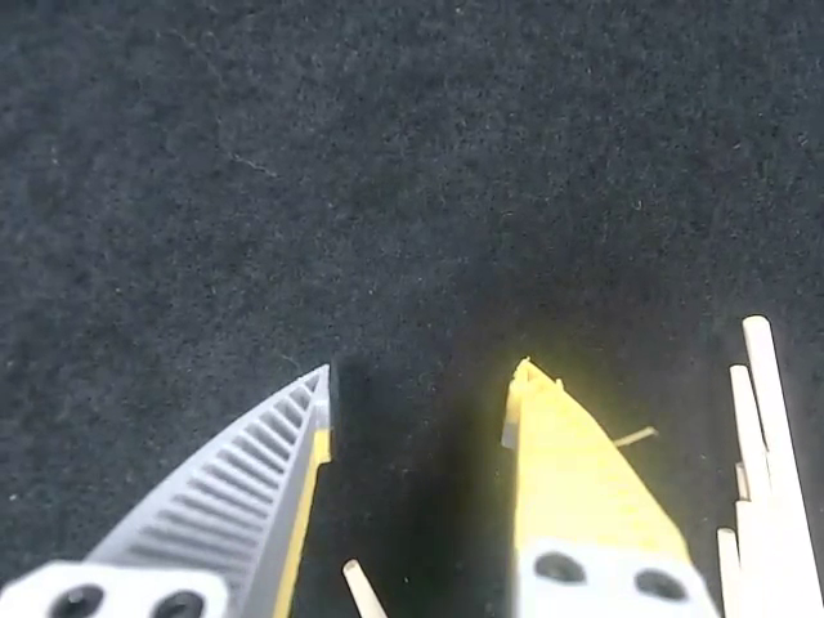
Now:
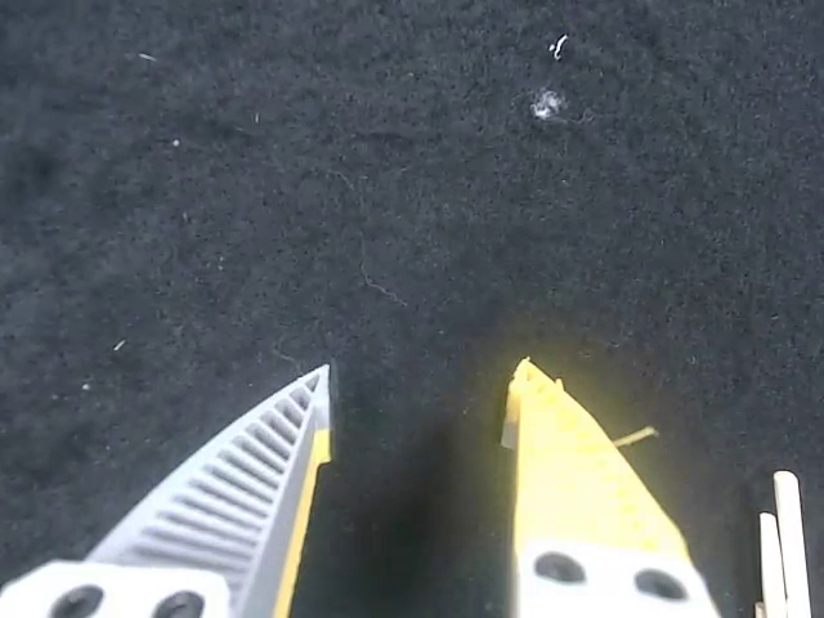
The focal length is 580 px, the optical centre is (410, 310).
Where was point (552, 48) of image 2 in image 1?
out of view
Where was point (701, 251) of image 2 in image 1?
[639, 77]
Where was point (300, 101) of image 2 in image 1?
out of view
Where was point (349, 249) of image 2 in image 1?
[205, 121]
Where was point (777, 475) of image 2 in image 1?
[746, 322]
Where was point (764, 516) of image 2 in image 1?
[738, 372]
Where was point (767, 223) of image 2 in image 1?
[719, 33]
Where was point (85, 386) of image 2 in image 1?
out of view
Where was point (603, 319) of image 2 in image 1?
[526, 172]
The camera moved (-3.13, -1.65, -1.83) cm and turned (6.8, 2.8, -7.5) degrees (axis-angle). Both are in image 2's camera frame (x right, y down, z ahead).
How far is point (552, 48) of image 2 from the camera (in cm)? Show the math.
Match in image 1: out of view, so can't triangulate
Depth by eye ≈ 16.5 cm
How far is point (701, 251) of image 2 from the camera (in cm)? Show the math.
Match in image 1: (639, 77)
Lens distortion: small
With the camera's turn undone = (639, 77) rotated by (-6.8, -2.8, 7.5) degrees = (622, 185)
Disparity in x = 622 − 701 = -79 px
Pixels from centre = 622 − 410 = 212 px
Depth = (focal length × move right − pixels from centre × move ahead) ÷ disparity = (580 × (-3.13) − 212 × (-1.83)) ÷ (-79) = (-1815.4 − (-387.96)) ÷ (-79) = -1427.44 ÷ (-79) = 18.1 cm
